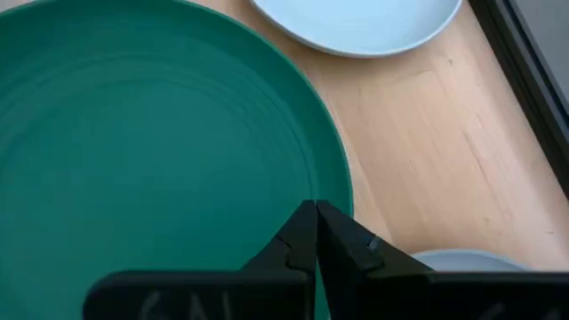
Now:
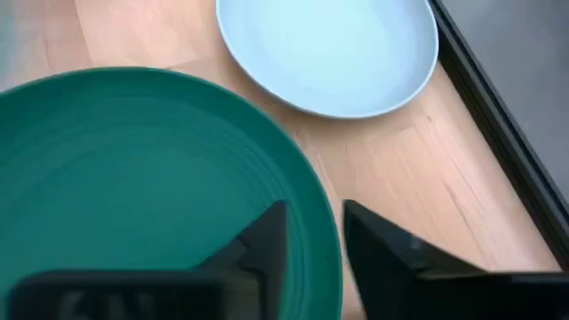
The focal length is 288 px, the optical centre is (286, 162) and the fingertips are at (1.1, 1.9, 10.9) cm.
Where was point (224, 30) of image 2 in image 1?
out of view
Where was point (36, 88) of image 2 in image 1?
[23, 14]
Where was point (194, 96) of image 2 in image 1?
[199, 26]
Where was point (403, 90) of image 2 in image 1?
[423, 26]
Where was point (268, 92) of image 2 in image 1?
[276, 24]
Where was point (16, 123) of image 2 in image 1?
[6, 54]
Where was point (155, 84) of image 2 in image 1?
[156, 13]
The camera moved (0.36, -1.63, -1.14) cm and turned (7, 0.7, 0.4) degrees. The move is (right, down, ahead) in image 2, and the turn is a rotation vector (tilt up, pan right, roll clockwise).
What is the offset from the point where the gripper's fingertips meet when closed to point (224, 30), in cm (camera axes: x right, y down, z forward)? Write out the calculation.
In image 1: out of view, so can't triangulate
Depth ~ 21.8 cm
Right of the camera = (x - centre x) * depth / focal length = (224 - 286) * 21.8 / 288 = -4.7 cm
Down from the camera = (y - centre y) * depth / focal length = (30 - 162) * 21.8 / 288 = -10.0 cm
Offset = (right, down, depth) - fingertips = (-4.7, -10.0, 21.8) - (1.1, 1.9, 10.9) = (-5.8, -11.9, 10.9) cm
Would closing now pinch that exact spot? no
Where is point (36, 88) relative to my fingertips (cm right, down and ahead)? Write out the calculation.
In image 1: (23, 14)
Lens distortion: small
Corrected for the turn = (23, 14) rotated by (-7, -0.7, -0.4) degrees = (30, 56)
Parallax in y = 56 - 88 = -32 px
Pixels from centre = 56 - 162 = -106 px
Depth = (focal length * move down - pixels from centre * move ahead) / parallax = (288 * (-1.63) - (-106) * (-1.14)) / (-32) = (-469.44 - 120.84) / (-32) = -590.28 / (-32) = 18.4 cm
Right of the camera ~ -16.2 cm
Down from the camera ~ -4.8 cm
Offset = (right, down, depth) - fingertips = (-16.2, -4.8, 18.4) - (1.1, 1.9, 10.9) = (-17.3, -6.7, 7.5) cm
Would closing now pinch that exact spot? no
